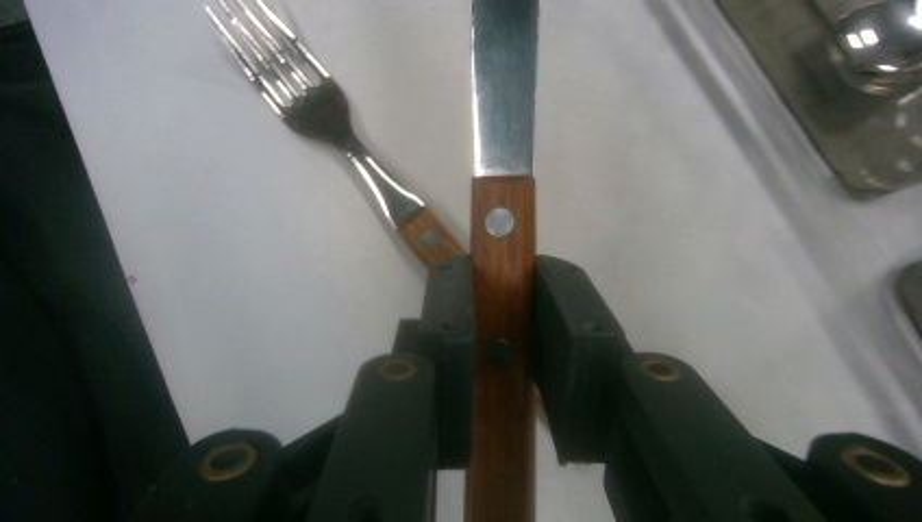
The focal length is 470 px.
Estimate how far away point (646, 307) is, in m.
0.166
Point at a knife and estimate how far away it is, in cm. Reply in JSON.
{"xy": [503, 31], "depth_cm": 8.3}
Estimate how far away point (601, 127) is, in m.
0.177
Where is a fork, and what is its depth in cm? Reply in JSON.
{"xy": [290, 77], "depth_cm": 17.8}
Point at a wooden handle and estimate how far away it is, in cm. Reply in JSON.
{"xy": [427, 235], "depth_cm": 15.5}
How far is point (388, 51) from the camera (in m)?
0.181
